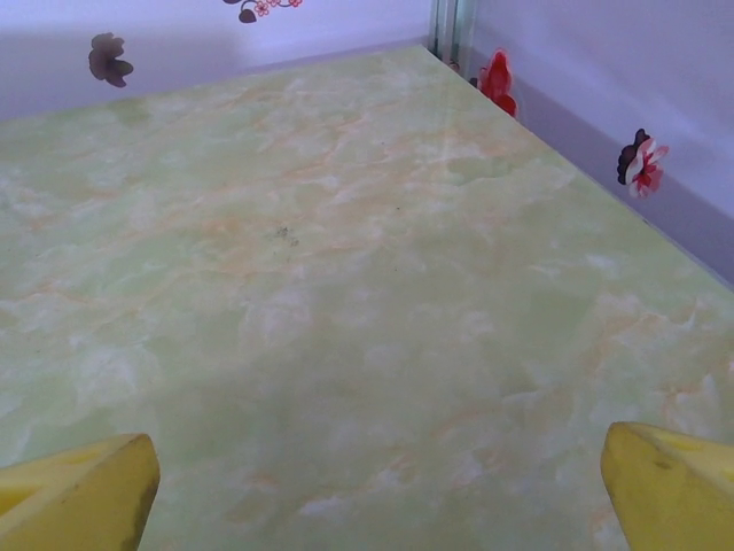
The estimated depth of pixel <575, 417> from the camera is 17 centimeters.
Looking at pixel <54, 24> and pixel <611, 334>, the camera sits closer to pixel <611, 334>.
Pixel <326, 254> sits 23 centimeters from the camera.
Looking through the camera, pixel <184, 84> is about 40 centimeters away.
